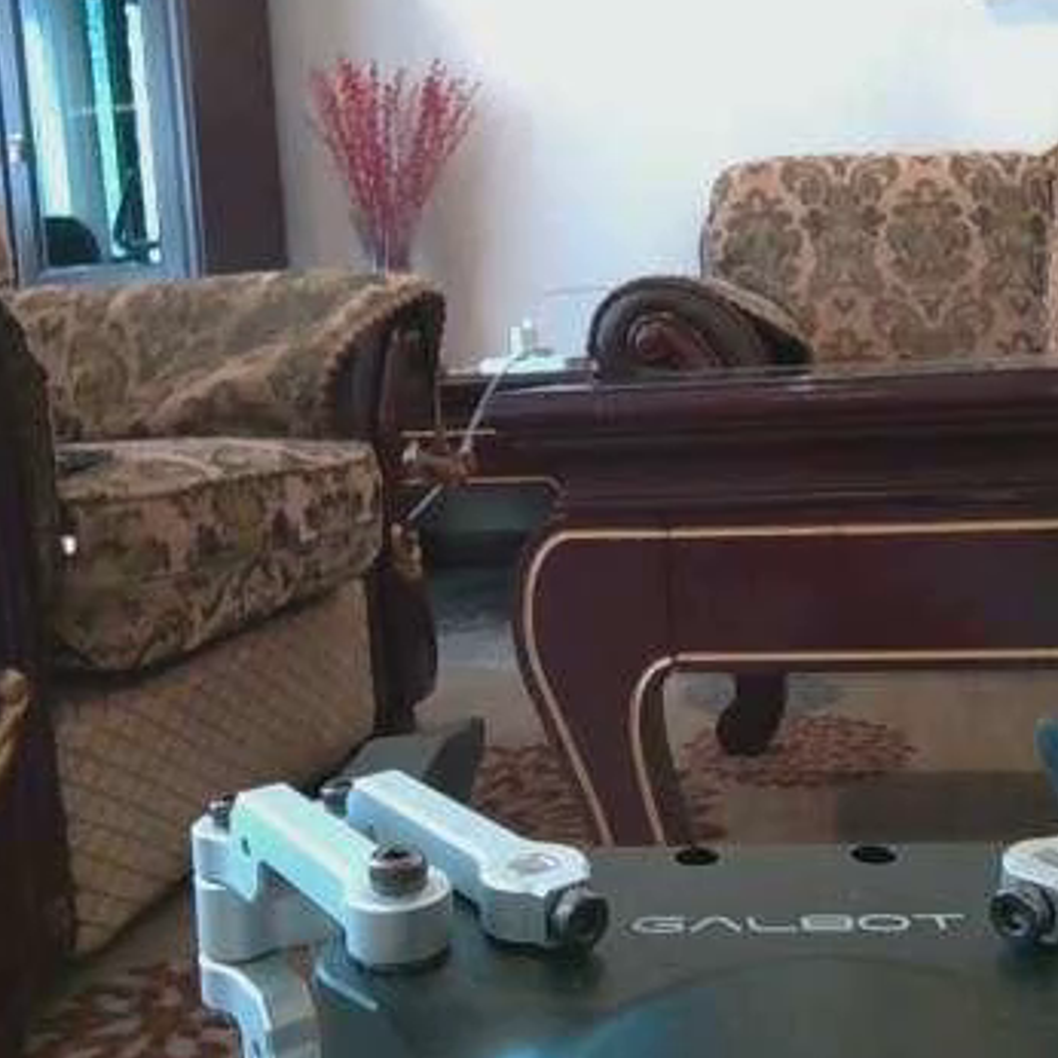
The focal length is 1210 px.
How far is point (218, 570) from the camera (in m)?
1.141
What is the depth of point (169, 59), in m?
2.763
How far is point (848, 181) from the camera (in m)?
2.668
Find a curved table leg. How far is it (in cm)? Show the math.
Position in the image: (591, 610)
Opposite edges: (530, 690), (661, 680)
Span in the image = √((661 - 530)² + (690 - 680)²) = 131 px
Real span ≈ 9.9 cm
Depth = focal length · real span / span in the image = 1210 · 9.9 / 131 = 91.4 cm
